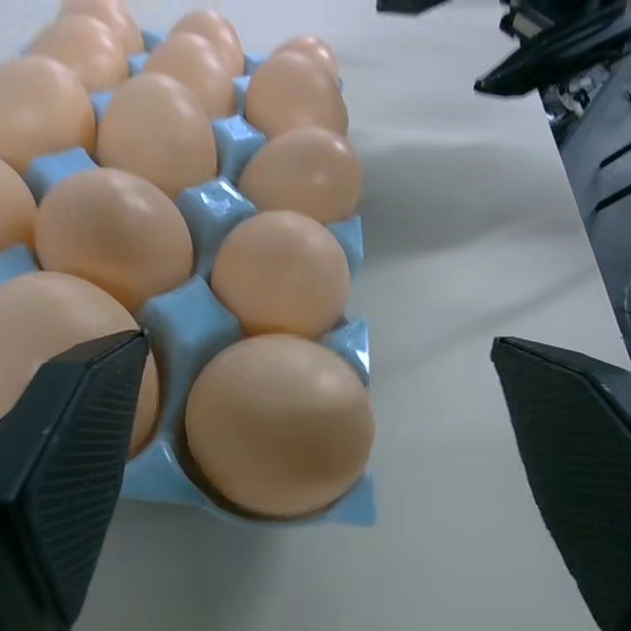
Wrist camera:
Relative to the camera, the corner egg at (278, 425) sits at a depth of 4.2 in.
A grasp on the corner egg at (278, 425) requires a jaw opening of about 1.7 in.
